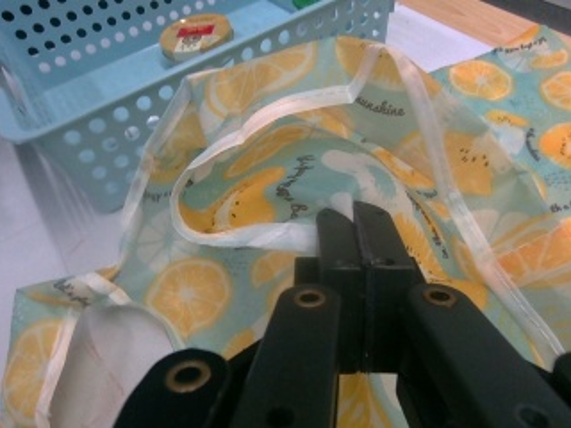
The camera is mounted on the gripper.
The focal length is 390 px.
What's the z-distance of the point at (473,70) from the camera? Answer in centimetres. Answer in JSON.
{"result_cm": 32}
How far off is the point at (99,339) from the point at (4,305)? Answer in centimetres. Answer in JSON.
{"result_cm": 7}
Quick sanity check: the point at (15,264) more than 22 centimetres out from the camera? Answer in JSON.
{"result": true}
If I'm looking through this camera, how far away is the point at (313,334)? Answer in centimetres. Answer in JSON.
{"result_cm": 6}
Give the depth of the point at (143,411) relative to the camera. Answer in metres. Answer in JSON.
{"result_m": 0.05}
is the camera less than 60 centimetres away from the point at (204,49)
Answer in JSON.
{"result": true}
